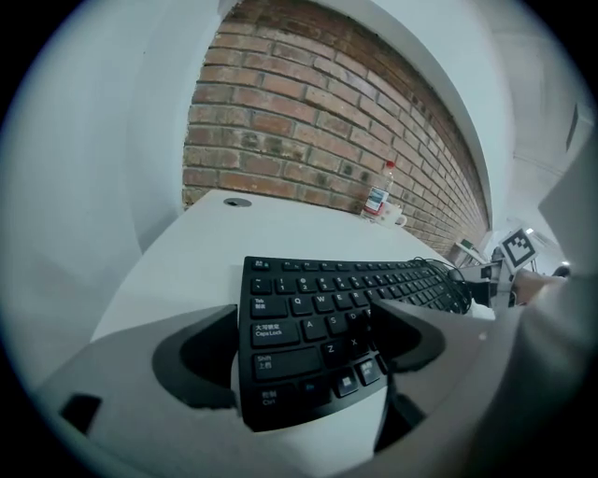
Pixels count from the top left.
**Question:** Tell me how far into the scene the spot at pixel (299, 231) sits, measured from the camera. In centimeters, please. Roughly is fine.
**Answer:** 28 cm

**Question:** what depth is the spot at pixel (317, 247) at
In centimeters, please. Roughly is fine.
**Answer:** 24 cm

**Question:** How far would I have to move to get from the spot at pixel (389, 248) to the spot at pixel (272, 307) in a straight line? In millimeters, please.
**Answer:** 343 mm

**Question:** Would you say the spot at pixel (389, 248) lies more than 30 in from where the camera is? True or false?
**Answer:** False

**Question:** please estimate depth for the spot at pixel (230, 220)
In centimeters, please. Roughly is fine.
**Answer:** 24 cm

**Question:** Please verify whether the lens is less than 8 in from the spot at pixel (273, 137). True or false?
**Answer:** False

